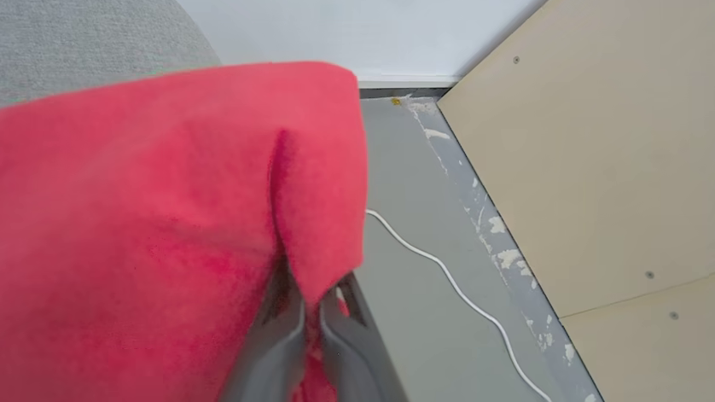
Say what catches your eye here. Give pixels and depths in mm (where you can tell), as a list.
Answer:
- beige panel (677, 126): 660 mm
- grey floor (429, 194)

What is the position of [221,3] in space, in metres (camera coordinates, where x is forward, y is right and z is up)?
(0.538, -0.170, 0.244)

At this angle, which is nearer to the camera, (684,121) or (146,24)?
(146,24)

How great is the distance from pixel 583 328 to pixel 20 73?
0.874 metres

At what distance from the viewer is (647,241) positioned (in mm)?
693

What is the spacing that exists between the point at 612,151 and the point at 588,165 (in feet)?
0.137

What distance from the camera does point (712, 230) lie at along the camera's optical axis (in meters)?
0.628

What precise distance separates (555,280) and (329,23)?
606 mm

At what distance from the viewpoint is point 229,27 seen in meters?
0.571

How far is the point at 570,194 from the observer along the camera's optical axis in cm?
78.3

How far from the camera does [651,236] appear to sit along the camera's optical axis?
69.0cm

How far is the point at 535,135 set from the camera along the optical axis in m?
0.837

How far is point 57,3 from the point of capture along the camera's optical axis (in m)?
0.272

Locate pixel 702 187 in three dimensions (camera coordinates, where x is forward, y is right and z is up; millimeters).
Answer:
(636, 500, 19)

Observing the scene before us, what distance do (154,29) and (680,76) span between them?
711 millimetres

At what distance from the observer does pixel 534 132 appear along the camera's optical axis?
2.755 feet
